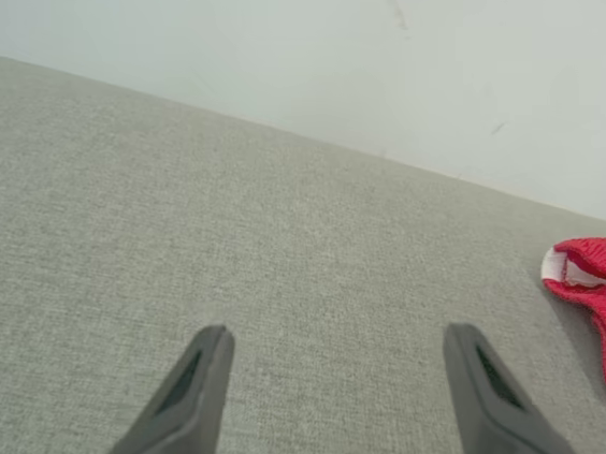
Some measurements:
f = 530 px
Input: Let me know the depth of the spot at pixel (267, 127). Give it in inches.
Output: The depth is 15.5 inches.
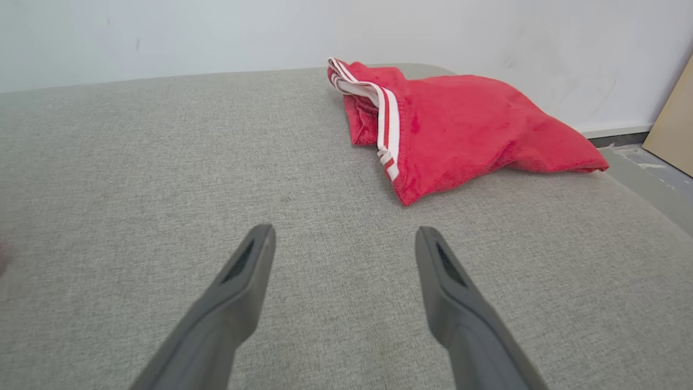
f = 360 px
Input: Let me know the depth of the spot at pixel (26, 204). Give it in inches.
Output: The depth is 8.8 inches.
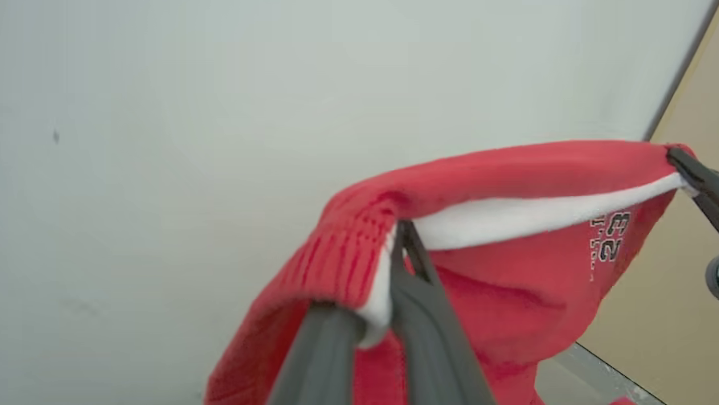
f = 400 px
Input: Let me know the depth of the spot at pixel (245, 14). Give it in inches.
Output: The depth is 11.9 inches.
